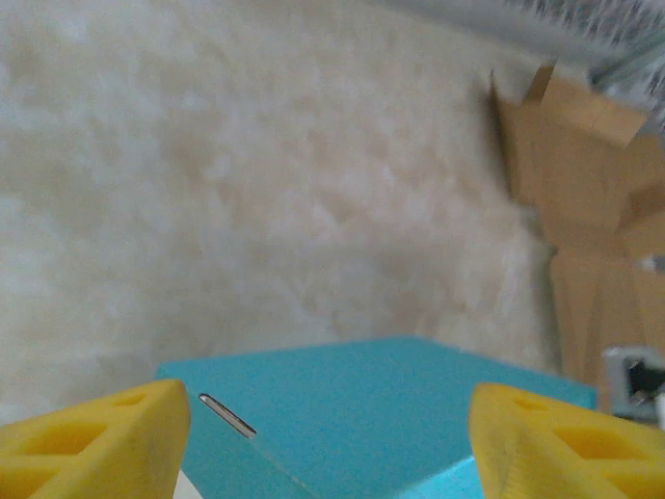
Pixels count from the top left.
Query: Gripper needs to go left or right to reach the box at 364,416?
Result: right
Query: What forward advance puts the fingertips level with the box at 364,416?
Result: 2.0 inches
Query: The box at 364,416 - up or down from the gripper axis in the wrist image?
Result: down
